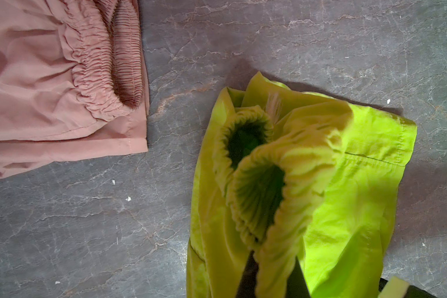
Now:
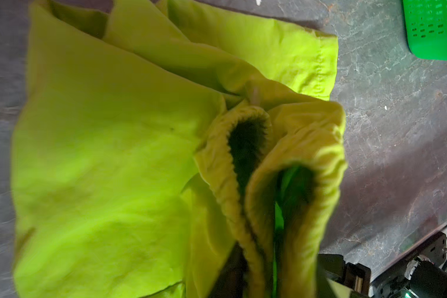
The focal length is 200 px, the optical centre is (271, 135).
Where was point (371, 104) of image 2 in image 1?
out of view
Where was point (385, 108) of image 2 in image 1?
out of view
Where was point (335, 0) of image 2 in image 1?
[441, 103]
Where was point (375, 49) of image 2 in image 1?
out of view
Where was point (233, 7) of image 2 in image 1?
[372, 104]
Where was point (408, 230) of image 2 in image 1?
out of view
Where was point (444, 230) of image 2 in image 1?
out of view
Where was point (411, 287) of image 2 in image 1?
out of view
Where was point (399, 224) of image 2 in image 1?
out of view
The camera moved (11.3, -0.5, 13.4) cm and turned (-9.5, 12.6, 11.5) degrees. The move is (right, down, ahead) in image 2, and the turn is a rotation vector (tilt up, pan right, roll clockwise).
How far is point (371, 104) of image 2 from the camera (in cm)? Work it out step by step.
Match in image 1: out of view, so can't triangulate
Depth ≈ 29.7 cm
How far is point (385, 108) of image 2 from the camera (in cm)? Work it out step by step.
Match in image 1: out of view, so can't triangulate
Depth ≈ 31.0 cm
